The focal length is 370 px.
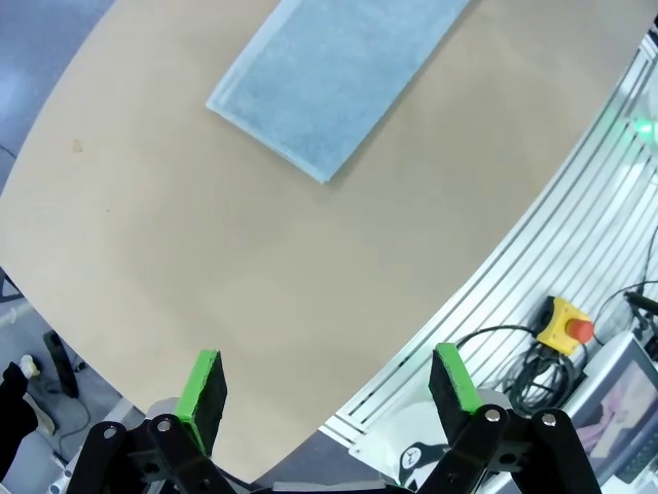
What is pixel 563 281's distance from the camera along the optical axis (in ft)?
1.884

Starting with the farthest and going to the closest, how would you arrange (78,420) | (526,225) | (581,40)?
1. (78,420)
2. (526,225)
3. (581,40)

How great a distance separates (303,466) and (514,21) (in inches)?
68.99

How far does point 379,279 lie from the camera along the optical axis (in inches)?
17.14

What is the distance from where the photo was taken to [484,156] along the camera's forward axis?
0.404 metres

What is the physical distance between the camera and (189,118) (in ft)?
1.321

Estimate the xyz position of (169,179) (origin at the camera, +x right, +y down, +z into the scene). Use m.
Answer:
(-0.190, -0.091, 0.417)

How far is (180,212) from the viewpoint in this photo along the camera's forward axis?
42.5 cm

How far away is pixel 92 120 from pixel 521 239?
2.193ft

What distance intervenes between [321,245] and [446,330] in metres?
0.299

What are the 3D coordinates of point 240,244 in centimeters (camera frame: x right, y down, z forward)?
(-10.2, -1.2, 43.1)

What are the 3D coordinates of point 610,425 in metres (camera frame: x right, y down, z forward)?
(0.607, 0.365, 0.572)

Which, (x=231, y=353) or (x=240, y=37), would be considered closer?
(x=240, y=37)

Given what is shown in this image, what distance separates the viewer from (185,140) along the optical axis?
0.408 m

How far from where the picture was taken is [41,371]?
1.474m

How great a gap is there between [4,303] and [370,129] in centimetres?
167.5

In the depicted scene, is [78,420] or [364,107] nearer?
[364,107]

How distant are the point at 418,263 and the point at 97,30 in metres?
0.535

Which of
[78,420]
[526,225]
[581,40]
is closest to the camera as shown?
[581,40]

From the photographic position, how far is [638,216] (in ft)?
1.789

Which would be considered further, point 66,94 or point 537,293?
point 537,293

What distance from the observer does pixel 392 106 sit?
39.6 centimetres

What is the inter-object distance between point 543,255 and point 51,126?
797mm
